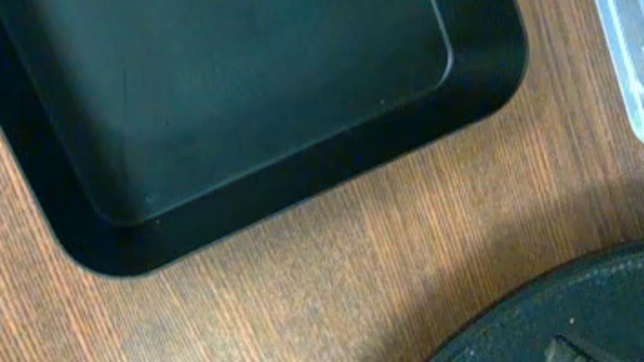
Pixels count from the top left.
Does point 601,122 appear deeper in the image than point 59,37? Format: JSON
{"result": true}

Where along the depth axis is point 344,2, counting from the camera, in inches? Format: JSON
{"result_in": 9.8}

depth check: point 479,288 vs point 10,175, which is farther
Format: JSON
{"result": "point 479,288"}

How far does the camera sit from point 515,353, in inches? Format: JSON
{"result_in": 11.7}

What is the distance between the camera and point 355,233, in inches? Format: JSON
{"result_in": 10.6}

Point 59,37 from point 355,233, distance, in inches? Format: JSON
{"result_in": 5.9}

